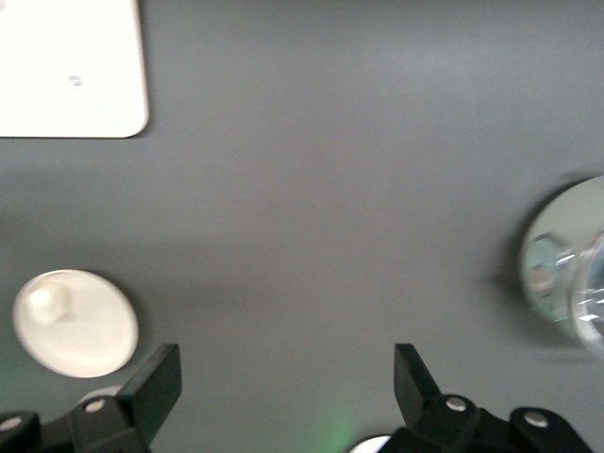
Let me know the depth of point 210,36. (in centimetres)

50.0 centimetres.

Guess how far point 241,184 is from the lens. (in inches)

21.7 inches.

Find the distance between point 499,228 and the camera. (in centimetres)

55.6 centimetres.

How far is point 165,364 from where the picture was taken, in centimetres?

13.6 centimetres.

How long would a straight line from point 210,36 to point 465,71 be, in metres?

0.355 metres.

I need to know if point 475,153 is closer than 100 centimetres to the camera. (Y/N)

Y.

